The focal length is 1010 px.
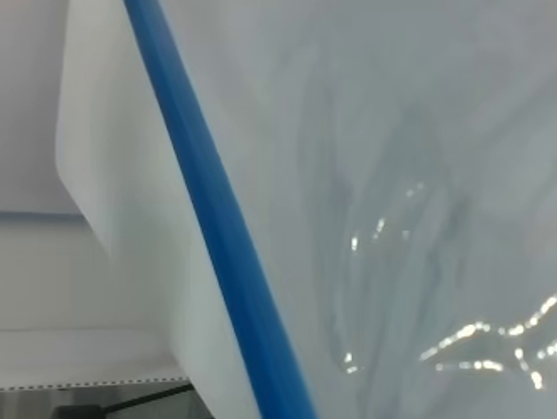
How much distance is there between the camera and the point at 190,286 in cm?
59.1

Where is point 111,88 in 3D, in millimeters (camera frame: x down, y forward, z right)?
(-87, 755, -120)

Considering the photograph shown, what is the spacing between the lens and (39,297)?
1.647 m

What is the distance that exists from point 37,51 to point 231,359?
0.468 metres

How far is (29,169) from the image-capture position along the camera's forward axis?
98.1cm

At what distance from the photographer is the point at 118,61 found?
740 millimetres

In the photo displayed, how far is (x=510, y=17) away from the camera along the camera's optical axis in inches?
13.38

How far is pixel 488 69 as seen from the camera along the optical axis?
343mm

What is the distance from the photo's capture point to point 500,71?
1.108 ft

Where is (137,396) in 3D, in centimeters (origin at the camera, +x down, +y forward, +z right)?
(37.7, 205.0, -28.5)

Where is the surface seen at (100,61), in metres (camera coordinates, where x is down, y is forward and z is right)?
(-0.110, 0.786, -0.133)

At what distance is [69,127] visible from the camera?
863mm

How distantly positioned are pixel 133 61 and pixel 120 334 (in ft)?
3.569

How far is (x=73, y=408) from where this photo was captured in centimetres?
65.3
